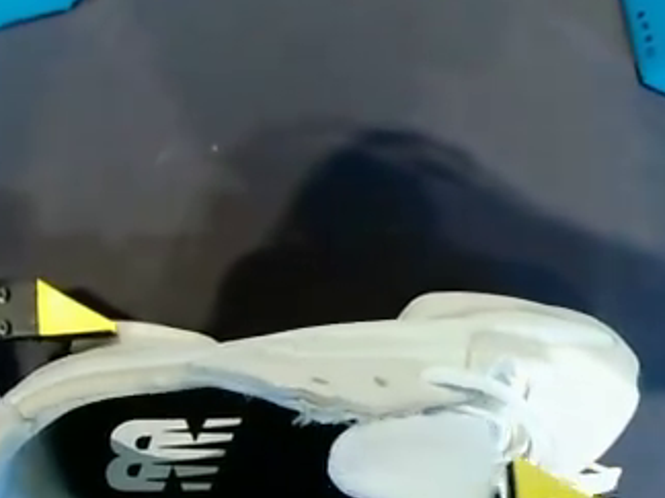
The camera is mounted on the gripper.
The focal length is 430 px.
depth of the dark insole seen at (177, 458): 147 mm
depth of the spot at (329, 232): 208 mm
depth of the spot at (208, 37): 212 mm
